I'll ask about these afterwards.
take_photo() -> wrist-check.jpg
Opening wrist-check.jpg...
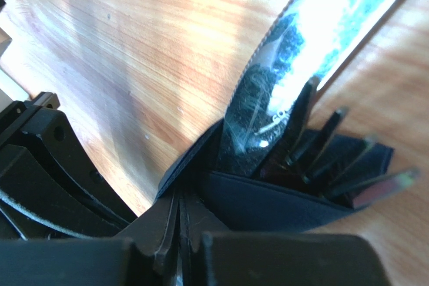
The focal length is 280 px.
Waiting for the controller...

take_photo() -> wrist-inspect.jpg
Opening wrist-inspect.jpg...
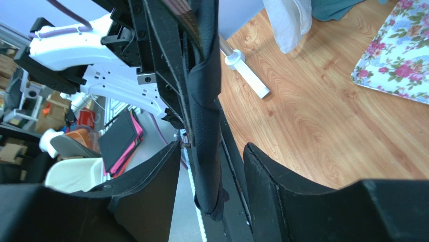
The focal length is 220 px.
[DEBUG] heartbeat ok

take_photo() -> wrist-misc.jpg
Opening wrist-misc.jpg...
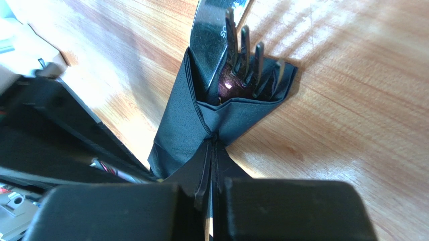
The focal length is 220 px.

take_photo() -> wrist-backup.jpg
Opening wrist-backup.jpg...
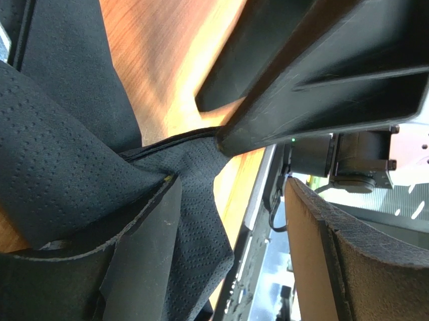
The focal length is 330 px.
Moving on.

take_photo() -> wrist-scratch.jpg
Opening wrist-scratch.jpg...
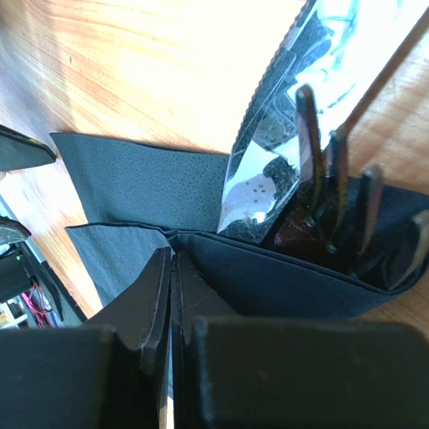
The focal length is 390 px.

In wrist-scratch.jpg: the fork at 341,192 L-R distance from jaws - Right: 35 mm
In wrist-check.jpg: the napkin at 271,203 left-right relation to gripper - Right
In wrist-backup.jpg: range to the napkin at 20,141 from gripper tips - 90 mm
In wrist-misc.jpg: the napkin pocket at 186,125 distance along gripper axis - 8 mm
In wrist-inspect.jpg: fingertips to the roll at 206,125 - 13 mm
